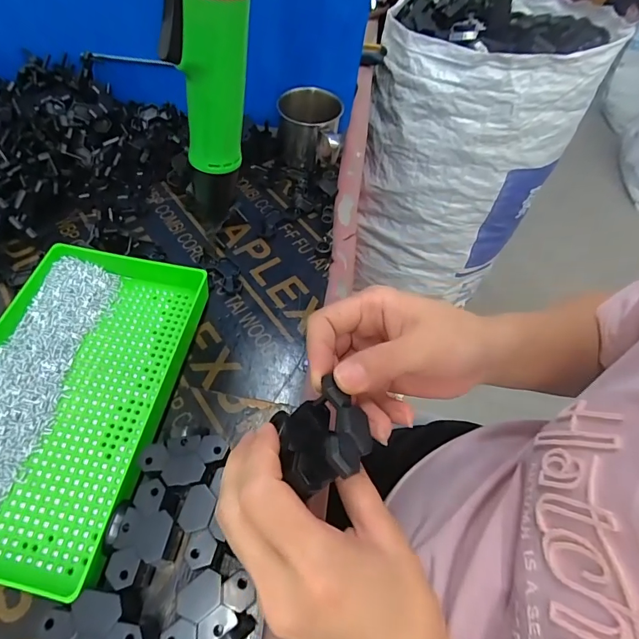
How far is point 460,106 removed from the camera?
25.31 inches

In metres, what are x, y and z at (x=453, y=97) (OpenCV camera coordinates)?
(0.198, -0.338, 0.636)

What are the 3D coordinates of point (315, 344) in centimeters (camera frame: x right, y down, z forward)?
(-0.4, 1.3, 23.9)

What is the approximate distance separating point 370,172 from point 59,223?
0.581 meters

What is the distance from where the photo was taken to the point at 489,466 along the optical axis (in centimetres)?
38.2

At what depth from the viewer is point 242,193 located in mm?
473

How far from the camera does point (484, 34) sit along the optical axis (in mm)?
683

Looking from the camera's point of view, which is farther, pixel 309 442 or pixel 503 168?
pixel 503 168

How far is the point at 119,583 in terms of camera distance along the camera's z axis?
0.231 metres

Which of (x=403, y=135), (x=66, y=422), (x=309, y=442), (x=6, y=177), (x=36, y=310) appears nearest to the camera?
(x=309, y=442)

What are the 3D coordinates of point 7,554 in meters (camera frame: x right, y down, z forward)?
(-0.199, 0.149, 0.253)

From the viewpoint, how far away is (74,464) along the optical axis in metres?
0.287

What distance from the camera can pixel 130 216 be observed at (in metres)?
0.428

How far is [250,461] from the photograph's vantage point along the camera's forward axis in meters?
0.194

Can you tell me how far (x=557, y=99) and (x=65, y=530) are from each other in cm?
79.1

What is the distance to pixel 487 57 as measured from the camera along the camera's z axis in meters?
0.586

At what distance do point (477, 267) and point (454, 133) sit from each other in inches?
12.38

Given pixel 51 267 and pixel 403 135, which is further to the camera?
pixel 403 135

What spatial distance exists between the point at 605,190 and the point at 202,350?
1.858 metres

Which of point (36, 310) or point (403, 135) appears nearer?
point (36, 310)

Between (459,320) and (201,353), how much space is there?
0.212m

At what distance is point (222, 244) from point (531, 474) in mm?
327

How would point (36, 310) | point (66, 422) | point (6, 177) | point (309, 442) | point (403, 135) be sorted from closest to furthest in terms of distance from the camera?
point (309, 442)
point (66, 422)
point (36, 310)
point (6, 177)
point (403, 135)
